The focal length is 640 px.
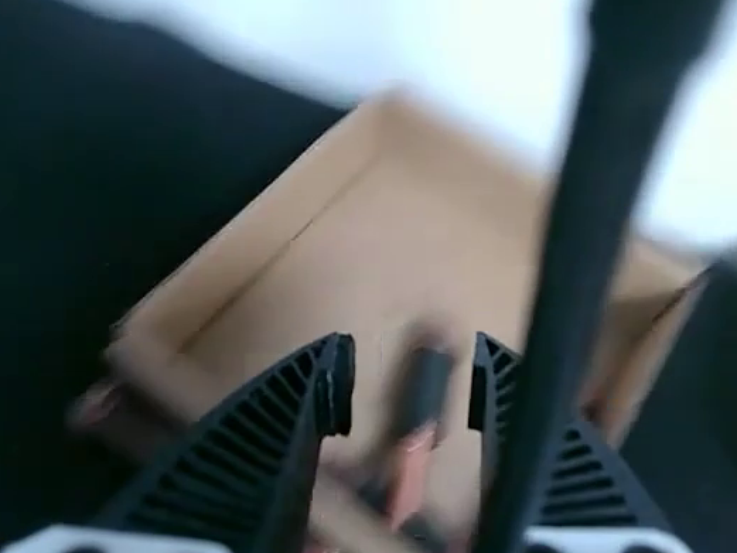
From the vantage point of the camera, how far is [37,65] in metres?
0.32

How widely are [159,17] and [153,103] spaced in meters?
0.06

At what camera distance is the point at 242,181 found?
30.2 cm

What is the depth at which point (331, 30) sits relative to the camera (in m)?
0.31

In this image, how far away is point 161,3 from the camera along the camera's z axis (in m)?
0.33

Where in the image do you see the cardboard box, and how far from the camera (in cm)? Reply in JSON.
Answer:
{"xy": [354, 236], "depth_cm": 29.5}

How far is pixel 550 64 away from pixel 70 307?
227 mm

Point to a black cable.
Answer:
(593, 207)

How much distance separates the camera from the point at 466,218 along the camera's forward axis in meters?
0.30

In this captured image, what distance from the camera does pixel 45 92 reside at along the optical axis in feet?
1.03

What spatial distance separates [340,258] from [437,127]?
0.240 feet

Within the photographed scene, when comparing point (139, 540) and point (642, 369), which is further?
point (642, 369)

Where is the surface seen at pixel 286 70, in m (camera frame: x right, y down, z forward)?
(-0.043, -0.109, 0.337)

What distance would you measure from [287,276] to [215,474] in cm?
19.4

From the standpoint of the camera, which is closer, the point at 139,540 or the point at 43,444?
the point at 139,540

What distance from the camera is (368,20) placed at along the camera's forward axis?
29.4cm

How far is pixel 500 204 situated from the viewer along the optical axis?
0.967 feet

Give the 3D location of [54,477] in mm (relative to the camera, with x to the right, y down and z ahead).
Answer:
(-112, 71, 233)
